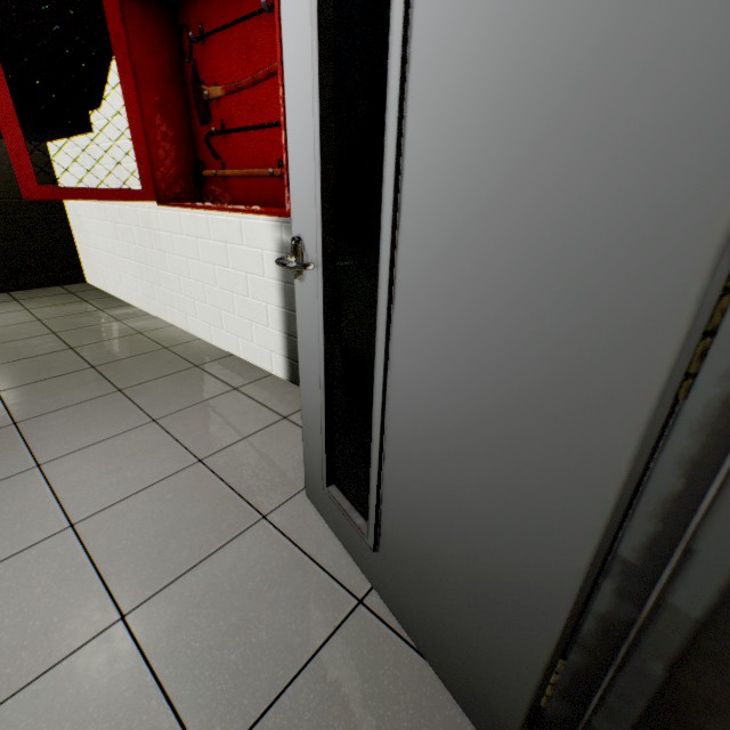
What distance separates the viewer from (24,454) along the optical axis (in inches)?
67.9

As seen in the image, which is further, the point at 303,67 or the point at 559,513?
the point at 303,67

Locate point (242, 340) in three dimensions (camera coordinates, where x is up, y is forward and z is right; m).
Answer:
(0.18, 2.71, -0.91)

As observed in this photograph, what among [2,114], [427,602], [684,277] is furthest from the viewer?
[2,114]

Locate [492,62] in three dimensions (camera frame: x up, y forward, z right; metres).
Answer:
(0.41, 0.49, 0.17)

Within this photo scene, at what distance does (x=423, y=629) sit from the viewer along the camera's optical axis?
0.97 m

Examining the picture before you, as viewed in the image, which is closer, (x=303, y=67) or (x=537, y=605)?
(x=537, y=605)

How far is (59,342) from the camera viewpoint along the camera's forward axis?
2.97m

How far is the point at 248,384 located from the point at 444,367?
1.96 metres

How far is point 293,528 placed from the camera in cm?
139

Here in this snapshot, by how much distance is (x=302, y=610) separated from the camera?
1115 millimetres

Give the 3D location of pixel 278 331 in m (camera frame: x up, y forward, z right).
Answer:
(0.22, 2.37, -0.56)

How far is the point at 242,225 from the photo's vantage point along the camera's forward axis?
2.28 meters

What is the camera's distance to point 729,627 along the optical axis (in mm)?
499

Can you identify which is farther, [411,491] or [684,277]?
[411,491]

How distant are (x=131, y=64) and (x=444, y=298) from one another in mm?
2434

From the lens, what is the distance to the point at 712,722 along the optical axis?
55 centimetres

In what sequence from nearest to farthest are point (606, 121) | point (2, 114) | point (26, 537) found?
point (606, 121)
point (26, 537)
point (2, 114)

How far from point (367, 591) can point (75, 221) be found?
5.37 metres

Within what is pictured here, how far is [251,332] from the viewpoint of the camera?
8.50 ft

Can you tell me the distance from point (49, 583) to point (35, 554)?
159mm

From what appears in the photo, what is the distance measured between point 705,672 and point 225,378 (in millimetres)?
2464

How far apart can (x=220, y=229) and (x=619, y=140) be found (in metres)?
2.49
